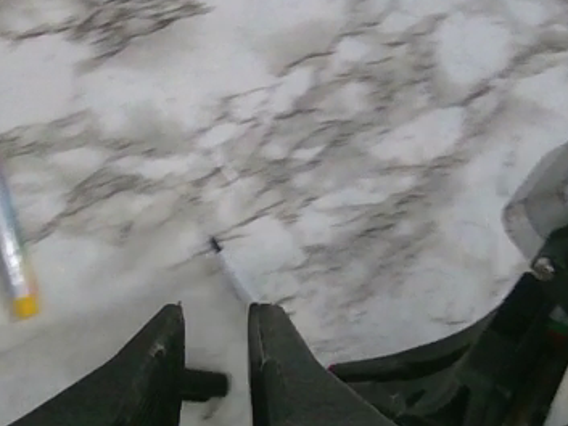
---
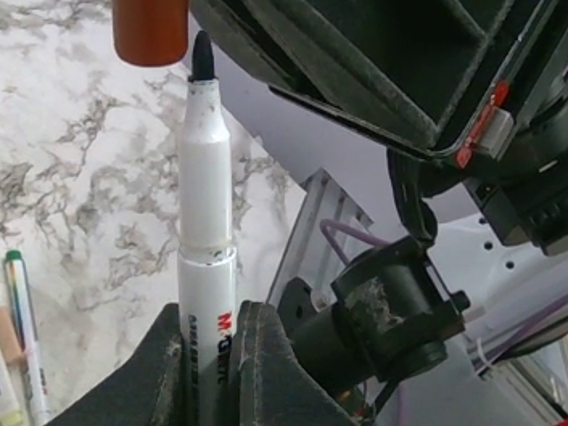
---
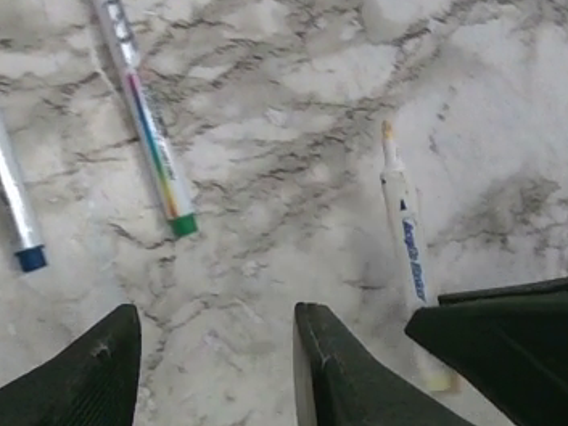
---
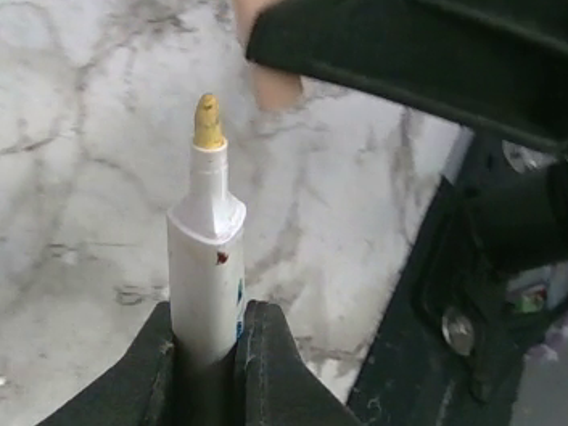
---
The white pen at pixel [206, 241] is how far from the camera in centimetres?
Approximately 10.3 cm
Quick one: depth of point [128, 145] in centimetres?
Approximately 29.3 cm
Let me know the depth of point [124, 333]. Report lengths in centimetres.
Approximately 26.7 cm
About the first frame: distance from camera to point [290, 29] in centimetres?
Approximately 35.1 cm
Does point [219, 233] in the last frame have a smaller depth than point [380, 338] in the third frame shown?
Yes
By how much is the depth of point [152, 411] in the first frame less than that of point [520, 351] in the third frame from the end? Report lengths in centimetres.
71.4 cm
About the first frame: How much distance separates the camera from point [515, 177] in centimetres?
Approximately 42.0 cm
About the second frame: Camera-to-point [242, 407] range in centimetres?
Approximately 8.9 cm
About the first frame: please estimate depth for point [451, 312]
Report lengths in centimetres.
Approximately 37.7 cm
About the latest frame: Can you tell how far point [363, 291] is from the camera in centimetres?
Approximately 37.8 cm
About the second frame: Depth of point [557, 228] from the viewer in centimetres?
Approximately 28.1 cm
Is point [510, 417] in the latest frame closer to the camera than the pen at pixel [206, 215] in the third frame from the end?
No
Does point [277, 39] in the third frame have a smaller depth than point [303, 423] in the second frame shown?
No
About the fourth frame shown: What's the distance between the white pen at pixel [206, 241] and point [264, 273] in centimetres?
Approximately 22.8 cm
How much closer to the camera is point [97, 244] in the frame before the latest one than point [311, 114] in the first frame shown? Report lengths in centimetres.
10.0 cm
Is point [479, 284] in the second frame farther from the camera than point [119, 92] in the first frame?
Yes
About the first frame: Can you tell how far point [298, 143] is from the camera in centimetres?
Approximately 34.3 cm
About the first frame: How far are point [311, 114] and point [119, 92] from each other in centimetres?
Approximately 9.8 cm
